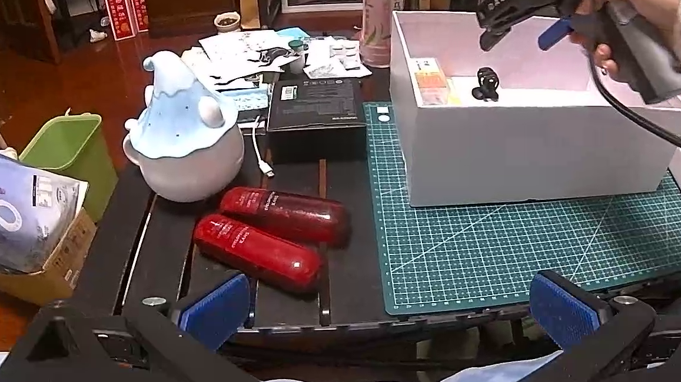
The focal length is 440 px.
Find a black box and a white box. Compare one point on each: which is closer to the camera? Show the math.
Black box: pixel (315, 118), depth ≈ 44.5 cm
White box: pixel (551, 139), depth ≈ 37.3 cm
Comparison: 37.3 < 44.5
Closer to the camera: white box
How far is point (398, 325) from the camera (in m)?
0.324
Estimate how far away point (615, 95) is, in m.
0.513
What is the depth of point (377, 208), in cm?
41.1
